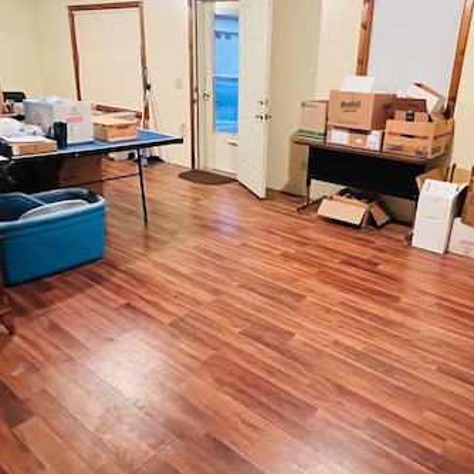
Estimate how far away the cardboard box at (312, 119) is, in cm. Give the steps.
Edge pixels: (312, 99), (312, 138)
Real size ≈ 37.2 cm
Apparent size = 138 - 99 = 39 px
Focal length ≈ 430 px
Depth = focal length · real size / apparent size = 430 · 37.2 / 39 = 410.2 cm
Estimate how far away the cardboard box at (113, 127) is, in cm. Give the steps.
Edge pixels: (93, 127), (138, 127)
Real size ≈ 34.5 cm
Apparent size = 138 - 93 = 45 px
Depth = focal length · real size / apparent size = 430 · 34.5 / 45 = 329.7 cm
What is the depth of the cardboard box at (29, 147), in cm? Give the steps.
Edge pixels: (10, 148), (57, 145)
Real size ≈ 29.6 cm
Apparent size = √((57 - 10)² + (148 - 145)²) = 47 px
Depth = focal length · real size / apparent size = 430 · 29.6 / 47 = 270.8 cm
